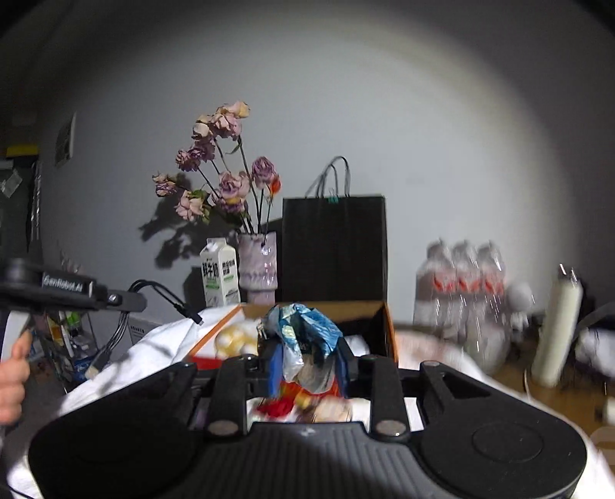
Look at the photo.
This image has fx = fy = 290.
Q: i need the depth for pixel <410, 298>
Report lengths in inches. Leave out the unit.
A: 27.6
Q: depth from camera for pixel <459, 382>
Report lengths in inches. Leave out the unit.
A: 3.0
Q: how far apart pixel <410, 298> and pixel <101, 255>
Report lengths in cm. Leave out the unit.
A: 146.5
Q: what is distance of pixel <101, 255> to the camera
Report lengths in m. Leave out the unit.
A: 1.222
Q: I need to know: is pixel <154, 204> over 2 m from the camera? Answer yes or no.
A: No.
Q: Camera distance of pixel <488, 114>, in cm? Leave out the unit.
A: 51.3
